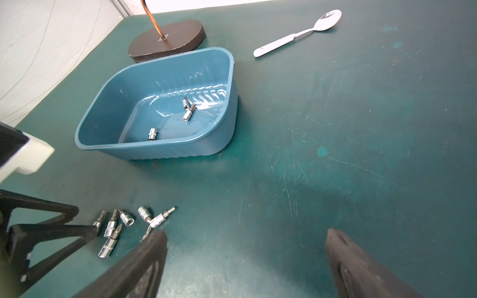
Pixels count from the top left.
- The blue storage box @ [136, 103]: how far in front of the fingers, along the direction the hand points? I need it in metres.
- 0.285m
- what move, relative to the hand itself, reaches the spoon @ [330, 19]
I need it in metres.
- Right 0.174m, then up 0.153m, then forward 0.352m
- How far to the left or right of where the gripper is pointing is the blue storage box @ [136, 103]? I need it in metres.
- Left 0.225m
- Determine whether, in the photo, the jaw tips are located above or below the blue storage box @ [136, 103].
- Below
